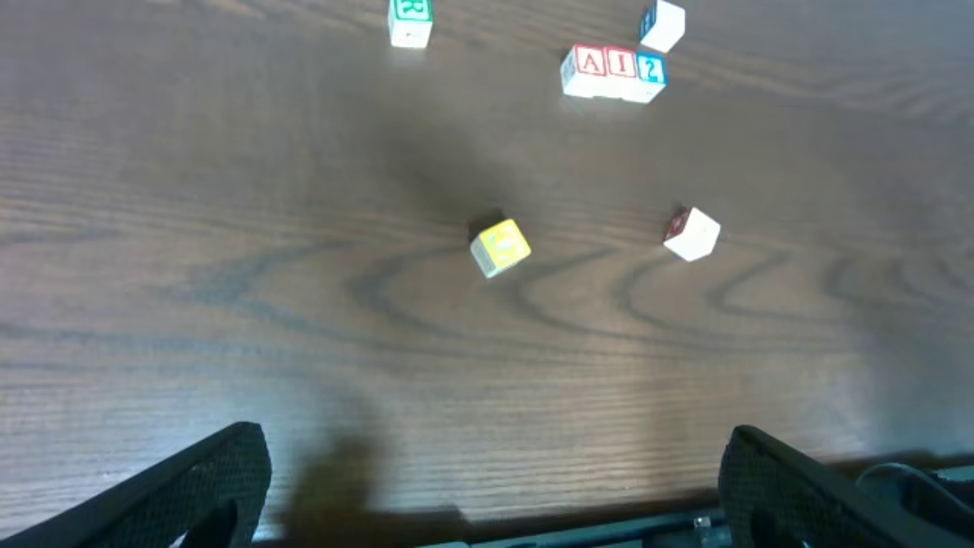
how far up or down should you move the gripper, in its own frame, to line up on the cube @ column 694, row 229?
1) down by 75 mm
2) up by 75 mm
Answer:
1
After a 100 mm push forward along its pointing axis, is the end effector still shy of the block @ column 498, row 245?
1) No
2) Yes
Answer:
2
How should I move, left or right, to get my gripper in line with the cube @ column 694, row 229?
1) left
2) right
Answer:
2
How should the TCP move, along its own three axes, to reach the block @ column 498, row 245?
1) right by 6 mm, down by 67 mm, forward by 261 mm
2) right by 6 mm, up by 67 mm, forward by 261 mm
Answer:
1
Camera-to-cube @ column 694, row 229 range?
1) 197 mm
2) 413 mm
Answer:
2
